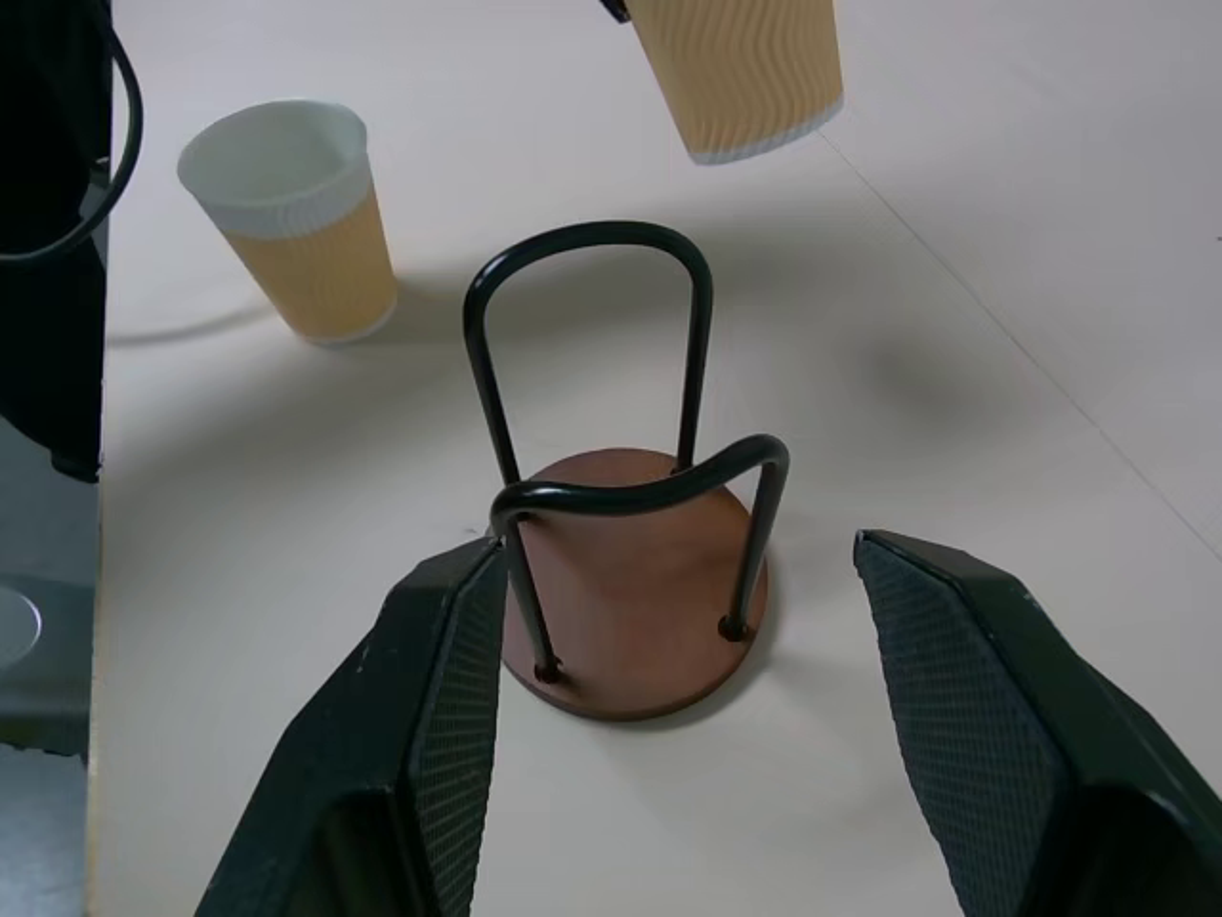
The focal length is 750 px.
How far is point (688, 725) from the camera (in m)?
0.241
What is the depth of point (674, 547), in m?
0.274
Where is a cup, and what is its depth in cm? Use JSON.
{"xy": [277, 172], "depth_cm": 32.8}
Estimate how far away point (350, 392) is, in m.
0.332
